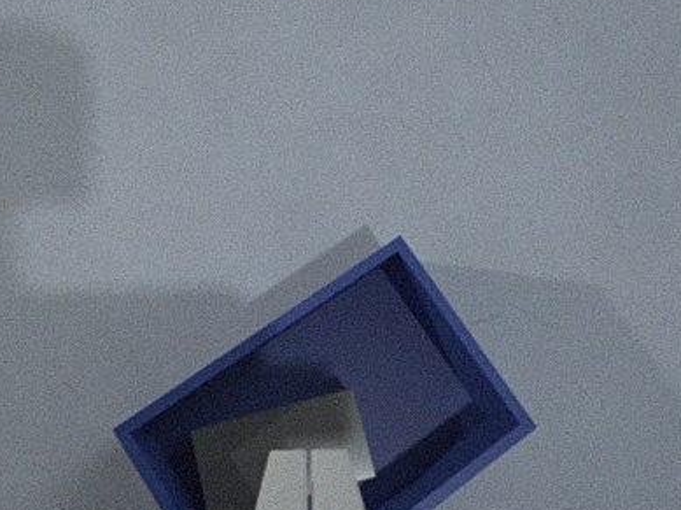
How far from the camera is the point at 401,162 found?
27.8cm

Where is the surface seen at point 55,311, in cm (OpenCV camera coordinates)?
(-10.7, 2.1, 25.0)

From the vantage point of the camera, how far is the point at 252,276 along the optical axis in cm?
26.2

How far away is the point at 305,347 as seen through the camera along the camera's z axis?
0.256 metres

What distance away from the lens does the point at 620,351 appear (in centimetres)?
27.5

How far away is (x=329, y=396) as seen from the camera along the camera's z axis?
0.772 feet

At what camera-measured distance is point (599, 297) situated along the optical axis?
0.278 m

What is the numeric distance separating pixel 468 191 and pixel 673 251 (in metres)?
0.088

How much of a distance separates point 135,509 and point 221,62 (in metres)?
0.175

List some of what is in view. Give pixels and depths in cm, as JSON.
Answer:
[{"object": "tray", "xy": [394, 377], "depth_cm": 25.9}, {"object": "block", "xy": [252, 439], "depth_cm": 22.9}]

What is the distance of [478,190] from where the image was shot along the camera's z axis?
280 mm

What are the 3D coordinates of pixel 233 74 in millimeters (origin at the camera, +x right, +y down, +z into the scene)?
(-44, -75, 276)

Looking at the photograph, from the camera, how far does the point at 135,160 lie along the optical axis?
0.264 meters
